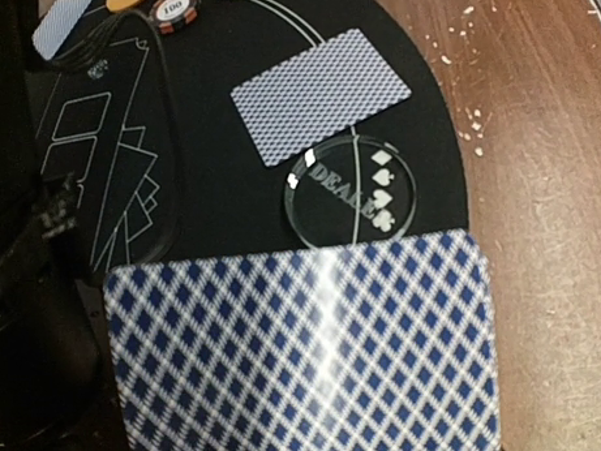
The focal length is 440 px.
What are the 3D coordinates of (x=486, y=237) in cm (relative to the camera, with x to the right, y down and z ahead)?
(8.3, 0.6, 18.5)

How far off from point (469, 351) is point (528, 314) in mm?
130

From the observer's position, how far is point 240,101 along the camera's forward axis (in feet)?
0.794

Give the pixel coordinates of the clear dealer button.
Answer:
[350,189]

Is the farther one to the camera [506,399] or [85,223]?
[85,223]

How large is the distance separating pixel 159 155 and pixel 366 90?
122 mm

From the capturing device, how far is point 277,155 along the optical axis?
0.221 m

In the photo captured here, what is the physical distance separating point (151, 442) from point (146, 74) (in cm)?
26.5

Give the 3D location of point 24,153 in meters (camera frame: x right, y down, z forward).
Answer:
(-0.054, -0.014, 0.073)

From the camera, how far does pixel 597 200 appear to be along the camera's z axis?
0.580 feet

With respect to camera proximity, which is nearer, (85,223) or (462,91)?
(462,91)

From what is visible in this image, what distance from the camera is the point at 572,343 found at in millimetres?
159

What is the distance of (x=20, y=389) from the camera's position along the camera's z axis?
0.075m

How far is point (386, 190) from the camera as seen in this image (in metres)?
0.197

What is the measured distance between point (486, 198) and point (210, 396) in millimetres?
170

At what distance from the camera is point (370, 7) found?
248mm

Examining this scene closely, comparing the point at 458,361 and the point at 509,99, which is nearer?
the point at 458,361

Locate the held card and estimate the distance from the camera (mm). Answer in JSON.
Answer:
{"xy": [310, 378], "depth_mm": 60}

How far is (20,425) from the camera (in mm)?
76
